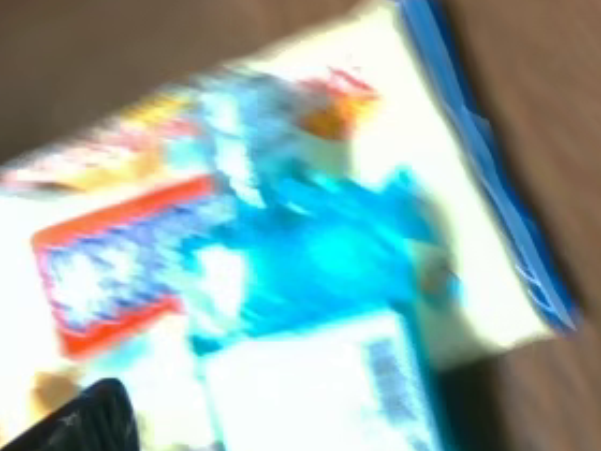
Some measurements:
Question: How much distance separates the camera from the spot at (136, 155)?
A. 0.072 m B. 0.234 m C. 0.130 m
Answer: B. 0.234 m

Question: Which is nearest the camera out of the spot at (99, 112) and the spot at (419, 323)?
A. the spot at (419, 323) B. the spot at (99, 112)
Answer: A. the spot at (419, 323)

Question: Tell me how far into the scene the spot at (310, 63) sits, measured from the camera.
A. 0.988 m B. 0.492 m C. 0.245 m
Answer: C. 0.245 m

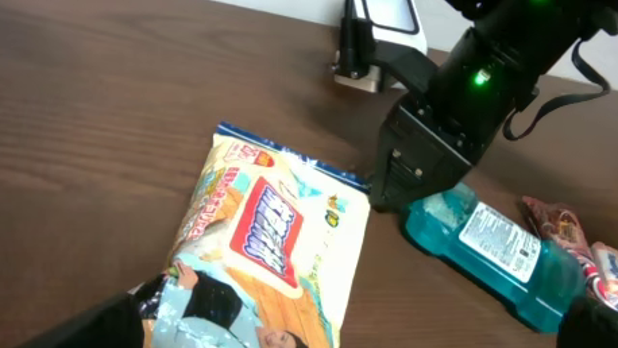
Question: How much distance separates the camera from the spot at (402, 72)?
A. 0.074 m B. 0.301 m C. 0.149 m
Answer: B. 0.301 m

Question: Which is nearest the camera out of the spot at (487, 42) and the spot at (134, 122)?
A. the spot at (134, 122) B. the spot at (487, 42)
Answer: B. the spot at (487, 42)

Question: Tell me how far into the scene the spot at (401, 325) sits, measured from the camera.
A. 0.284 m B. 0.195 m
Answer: A. 0.284 m

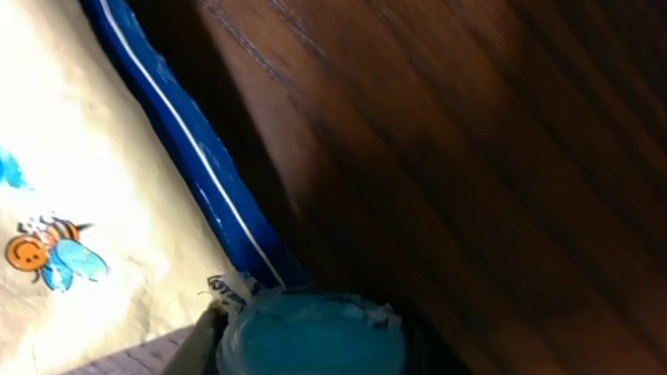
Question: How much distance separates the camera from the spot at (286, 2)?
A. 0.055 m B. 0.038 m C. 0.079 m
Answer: C. 0.079 m

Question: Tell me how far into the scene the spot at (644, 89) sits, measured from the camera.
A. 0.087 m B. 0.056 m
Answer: A. 0.087 m

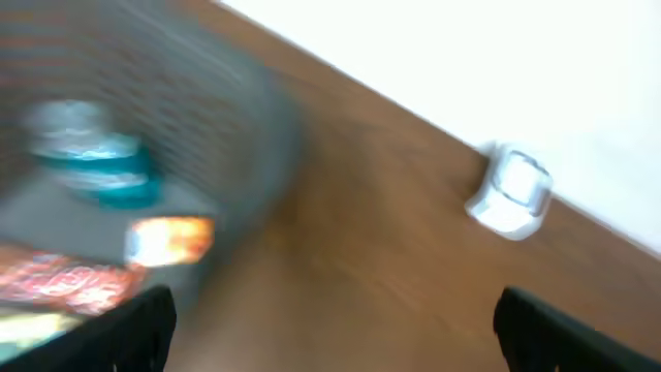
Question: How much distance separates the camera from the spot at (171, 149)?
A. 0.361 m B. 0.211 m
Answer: A. 0.361 m

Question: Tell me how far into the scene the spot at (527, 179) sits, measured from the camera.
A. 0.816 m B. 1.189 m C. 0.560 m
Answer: C. 0.560 m

